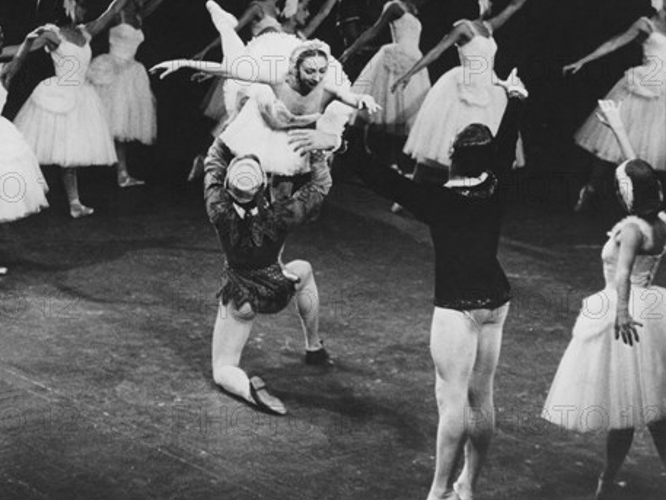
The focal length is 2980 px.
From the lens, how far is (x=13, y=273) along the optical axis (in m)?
14.4

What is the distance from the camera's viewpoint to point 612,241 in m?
10.0

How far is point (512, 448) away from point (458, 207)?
58.2 inches

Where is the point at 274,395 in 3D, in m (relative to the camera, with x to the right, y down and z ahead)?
(-0.23, 0.58, 11.89)

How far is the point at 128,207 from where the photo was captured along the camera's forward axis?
16.7 metres

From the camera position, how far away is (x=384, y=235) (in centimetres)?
1578

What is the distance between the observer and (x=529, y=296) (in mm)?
14100

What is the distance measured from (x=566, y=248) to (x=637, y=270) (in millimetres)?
5371

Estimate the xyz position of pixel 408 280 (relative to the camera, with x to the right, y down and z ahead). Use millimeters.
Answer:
(366, 148, 14438)

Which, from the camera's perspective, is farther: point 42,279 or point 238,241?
point 42,279

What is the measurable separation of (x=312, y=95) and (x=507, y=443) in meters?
1.56

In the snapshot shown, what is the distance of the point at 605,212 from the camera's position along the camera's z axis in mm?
16747

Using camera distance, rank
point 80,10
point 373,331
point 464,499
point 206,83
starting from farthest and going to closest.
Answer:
point 206,83, point 80,10, point 373,331, point 464,499

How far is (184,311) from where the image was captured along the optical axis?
535 inches

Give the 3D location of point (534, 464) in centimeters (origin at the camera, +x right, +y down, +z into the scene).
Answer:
(72, 77, 1069)

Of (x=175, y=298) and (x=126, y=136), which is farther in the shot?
(x=126, y=136)

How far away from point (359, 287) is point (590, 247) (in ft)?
5.93

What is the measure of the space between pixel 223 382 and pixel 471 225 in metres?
2.31

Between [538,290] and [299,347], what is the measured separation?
178 centimetres

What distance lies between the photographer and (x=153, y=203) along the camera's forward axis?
55.4ft

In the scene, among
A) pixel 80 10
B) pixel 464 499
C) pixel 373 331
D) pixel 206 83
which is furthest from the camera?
pixel 206 83

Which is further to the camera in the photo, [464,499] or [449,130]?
[449,130]

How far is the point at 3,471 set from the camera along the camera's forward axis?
10.5 m
